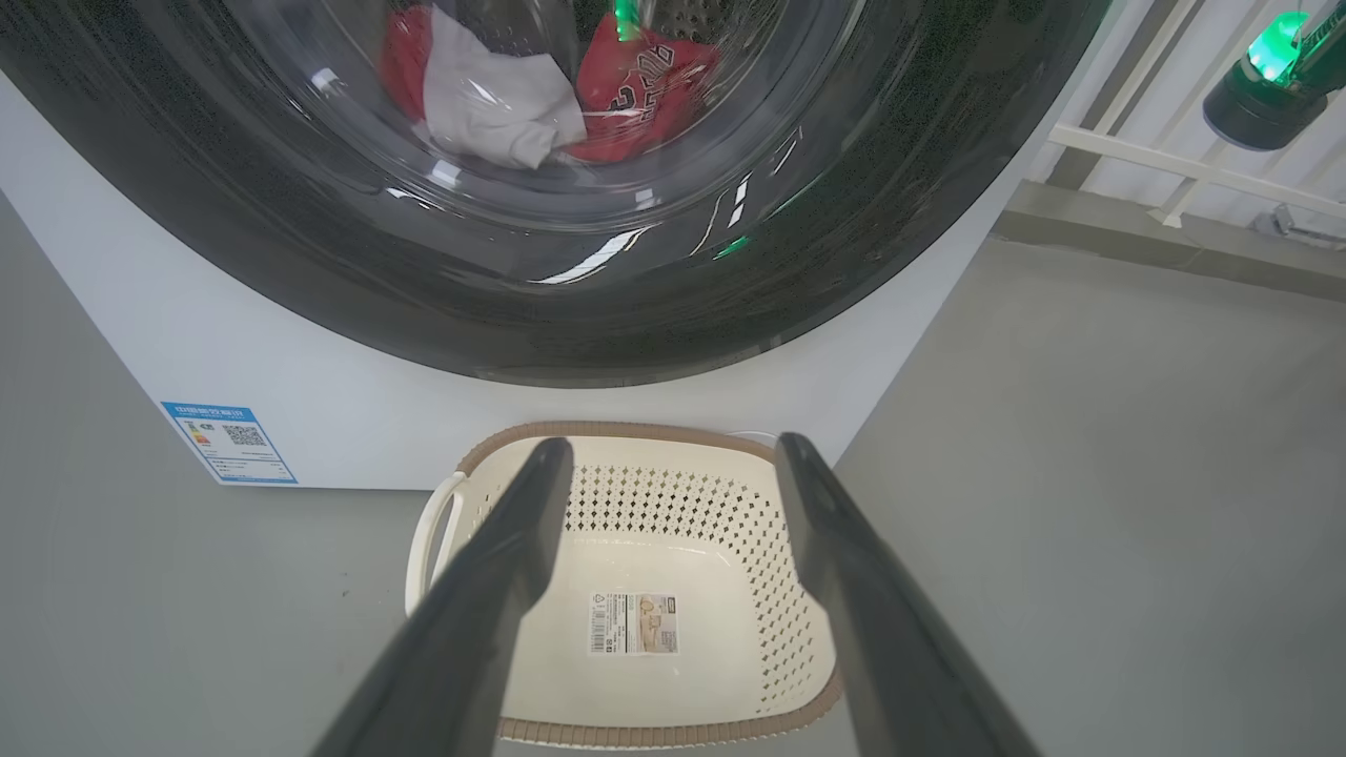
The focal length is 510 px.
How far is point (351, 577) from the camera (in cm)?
46.3
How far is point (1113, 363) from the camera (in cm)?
97.6
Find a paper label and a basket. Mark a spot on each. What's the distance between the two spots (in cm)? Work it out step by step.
Paper label: pixel (633, 618), depth ≈ 48.2 cm
Basket: pixel (675, 655), depth ≈ 46.6 cm
Gap across the image ≈ 4.8 cm
Depth gap = 48.2 - 46.6 = 1.6 cm
Total distance = sqrt(gap across the image^2 + depth gap^2) = sqrt(4.8^2 + 1.6^2) = 5.1 cm
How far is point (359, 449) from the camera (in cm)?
45.0
